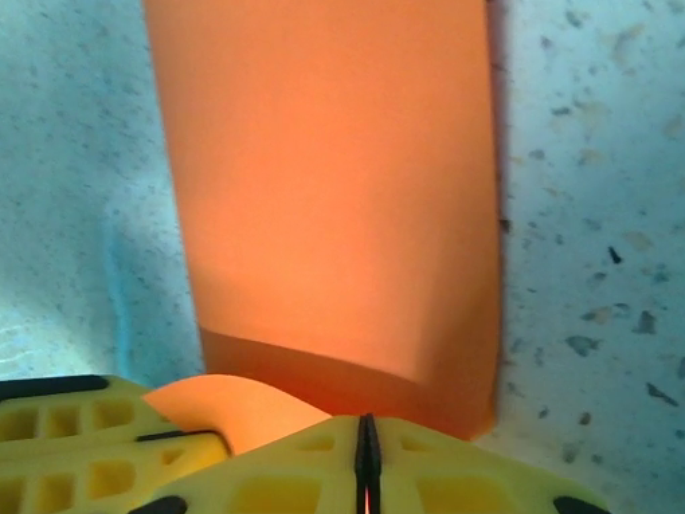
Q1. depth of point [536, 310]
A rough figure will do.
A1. roughly 8 cm

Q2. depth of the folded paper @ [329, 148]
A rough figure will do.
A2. roughly 11 cm

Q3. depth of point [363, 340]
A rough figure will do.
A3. roughly 11 cm

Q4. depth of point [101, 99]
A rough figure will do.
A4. roughly 18 cm

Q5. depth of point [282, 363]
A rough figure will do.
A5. roughly 13 cm

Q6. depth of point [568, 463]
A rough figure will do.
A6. roughly 8 cm

